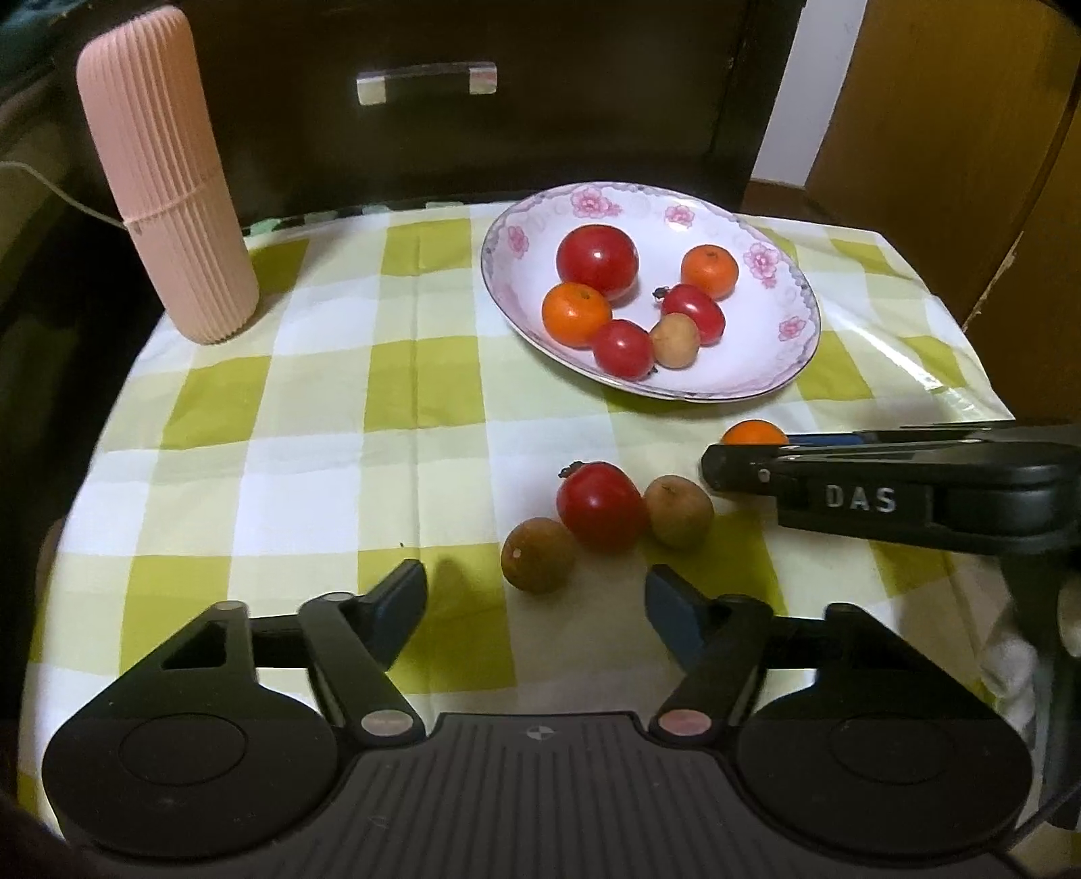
Query: the red tomato @ [602, 508], width
Result: about 3.9 cm
Query: depth of the ribbed pink cylinder
Result: about 15.4 cm
Query: Kindly provide the distance between the ribbed pink cylinder @ [170, 166] and the white floral plate @ [771, 312].
Result: about 32.2 cm
Query: What's the range from the camera to the red tomato @ [602, 508]?
Result: about 18.1 cm
